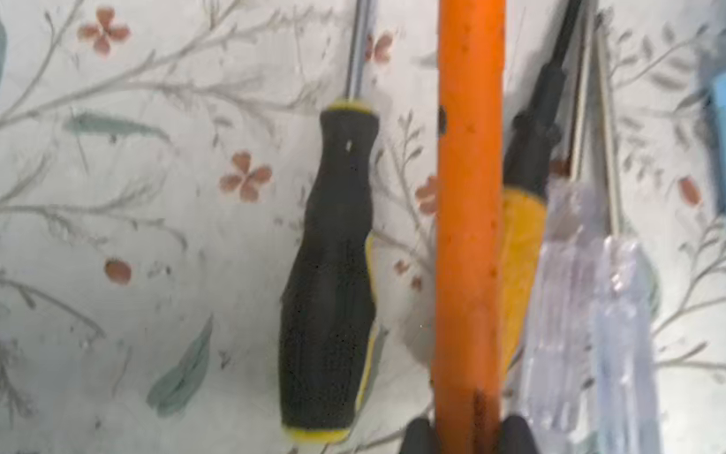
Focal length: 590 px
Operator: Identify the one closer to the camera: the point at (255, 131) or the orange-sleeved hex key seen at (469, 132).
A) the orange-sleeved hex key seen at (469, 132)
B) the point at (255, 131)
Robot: A
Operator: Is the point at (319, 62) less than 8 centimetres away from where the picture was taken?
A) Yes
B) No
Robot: B
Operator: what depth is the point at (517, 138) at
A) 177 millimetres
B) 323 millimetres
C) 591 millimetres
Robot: A
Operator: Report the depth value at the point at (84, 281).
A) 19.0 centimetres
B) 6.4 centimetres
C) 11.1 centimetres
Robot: A
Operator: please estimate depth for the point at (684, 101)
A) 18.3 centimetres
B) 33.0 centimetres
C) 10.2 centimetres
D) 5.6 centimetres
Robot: A
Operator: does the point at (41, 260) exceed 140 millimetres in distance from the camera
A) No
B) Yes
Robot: B
